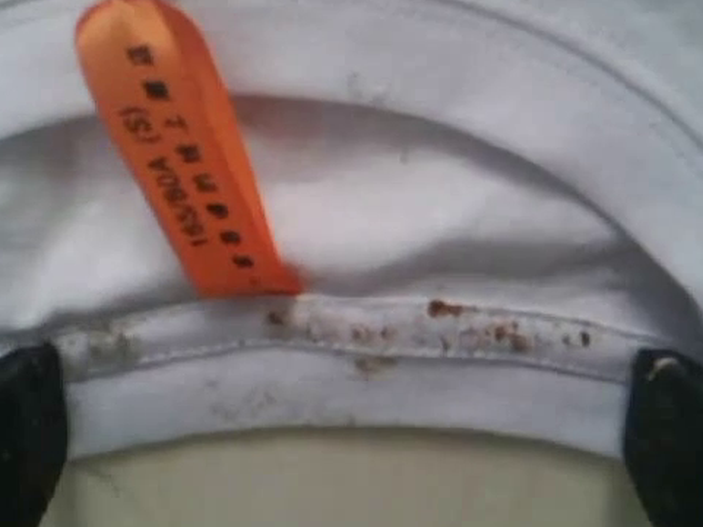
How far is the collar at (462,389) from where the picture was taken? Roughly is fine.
12 centimeters.
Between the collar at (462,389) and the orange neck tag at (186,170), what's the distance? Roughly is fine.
6 centimeters.
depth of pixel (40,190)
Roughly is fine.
11 centimeters.
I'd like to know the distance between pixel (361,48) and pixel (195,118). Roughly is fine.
3 centimeters.
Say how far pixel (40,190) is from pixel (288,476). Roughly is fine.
6 centimeters.
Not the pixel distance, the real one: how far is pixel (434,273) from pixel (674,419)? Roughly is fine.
4 centimeters.
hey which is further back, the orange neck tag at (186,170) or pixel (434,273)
Pixel (434,273).
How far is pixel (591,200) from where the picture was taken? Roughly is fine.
11 centimeters.
